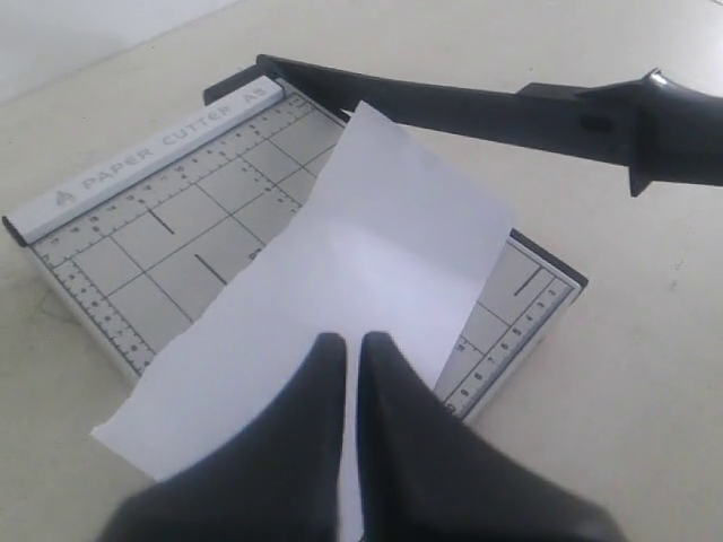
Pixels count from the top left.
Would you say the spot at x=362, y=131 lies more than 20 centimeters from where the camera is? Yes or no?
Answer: Yes
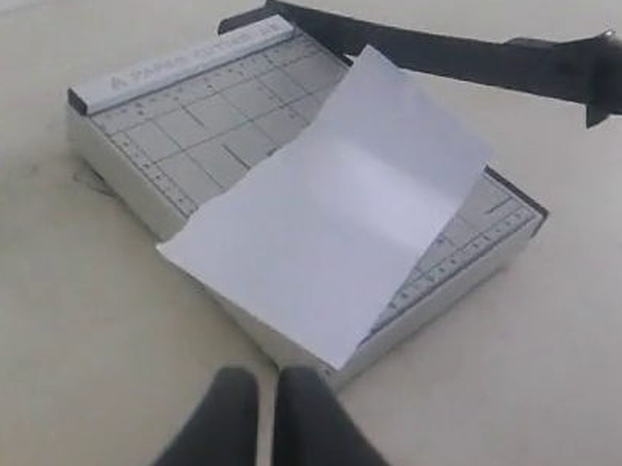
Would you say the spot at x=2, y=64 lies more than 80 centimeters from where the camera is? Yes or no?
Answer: No
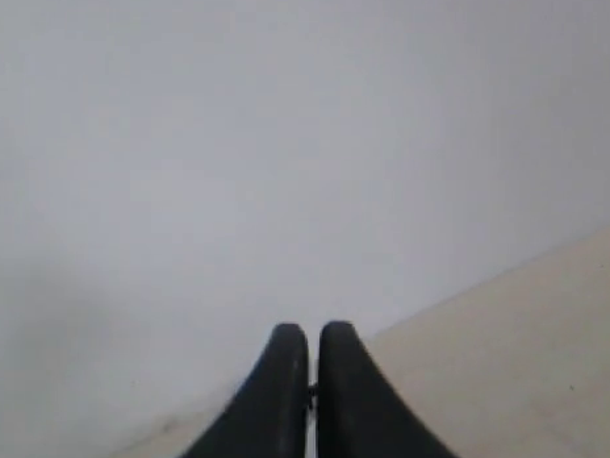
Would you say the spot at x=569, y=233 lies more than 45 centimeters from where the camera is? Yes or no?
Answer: Yes
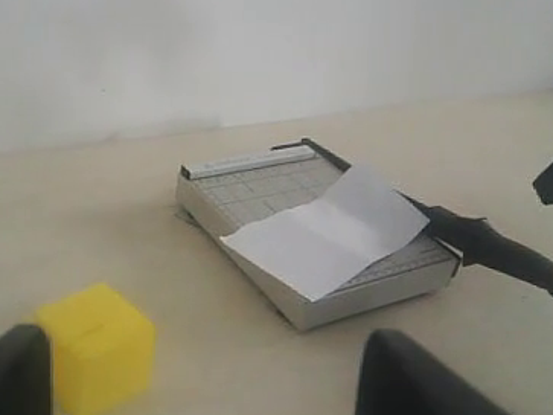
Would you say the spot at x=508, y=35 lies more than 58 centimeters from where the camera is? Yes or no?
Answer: Yes
